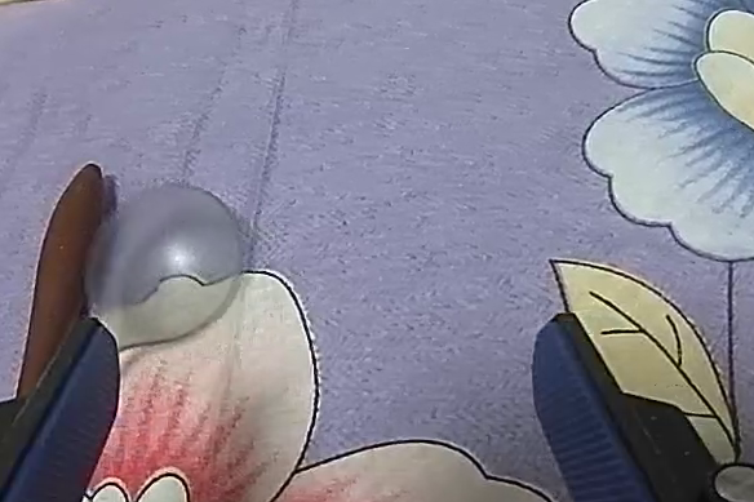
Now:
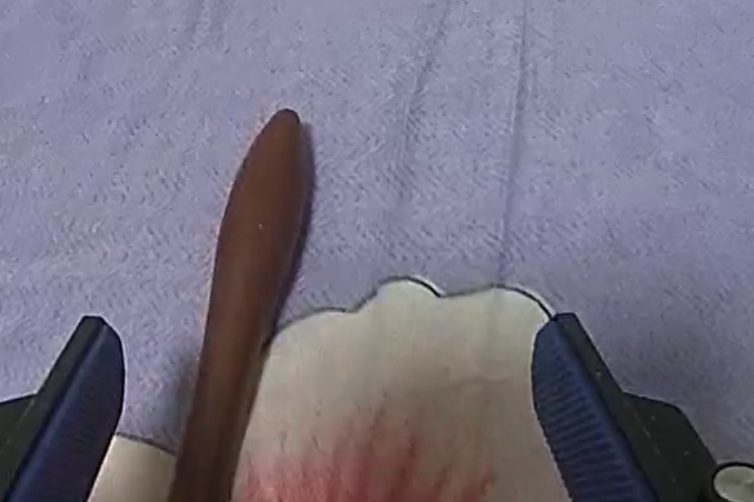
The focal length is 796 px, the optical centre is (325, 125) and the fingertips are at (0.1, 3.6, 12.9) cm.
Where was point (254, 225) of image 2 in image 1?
[64, 252]
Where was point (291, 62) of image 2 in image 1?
[103, 132]
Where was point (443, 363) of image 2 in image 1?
[205, 334]
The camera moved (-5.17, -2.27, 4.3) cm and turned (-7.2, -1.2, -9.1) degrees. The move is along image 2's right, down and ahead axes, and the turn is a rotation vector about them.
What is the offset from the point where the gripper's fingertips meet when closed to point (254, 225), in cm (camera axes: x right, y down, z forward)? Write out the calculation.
In image 1: (64, 252)
Lens distortion: too large to triangulate
Depth ~ 15.3 cm
Right of the camera = (x - centre x) * depth / focal length = (254 - 325) * 15.3 / 796 = -1.4 cm
Down from the camera = (y - centre y) * depth / focal length = (225 - 125) * 15.3 / 796 = 1.9 cm
Offset = (right, down, depth) - fingertips = (-1.4, 1.9, 15.3) - (0.1, 3.6, 12.9) = (-1.5, -1.7, 2.4) cm
Would closing now pinch that exact spot? no
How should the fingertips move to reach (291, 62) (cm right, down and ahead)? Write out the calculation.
In image 1: (103, 132)
Lens distortion: small
Without the rotation = (103, 132) rotated by (7.2, 1.2, 9.1) degrees = (128, -2)
Parallax in x = 128 - 291 = -163 px
Pixels from centre = 128 - 325 = -197 px
Depth = (focal length * move right - pixels from centre * move ahead) / parallax = (796 * (-5.17) - (-197) * 4.3) / (-163) = (-4115.32 - (-847.1)) / (-163) = -3268.22 / (-163) = 20.1 cm
Right of the camera = (x - centre x) * depth / focal length = (291 - 325) * 20.1 / 796 = -0.9 cm
Down from the camera = (y - centre y) * depth / focal length = (62 - 125) * 20.1 / 796 = -1.6 cm
Offset = (right, down, depth) - fingertips = (-0.9, -1.6, 20.1) - (0.1, 3.6, 12.9) = (-1.0, -5.2, 7.2) cm
Would closing now pinch that exact spot? no
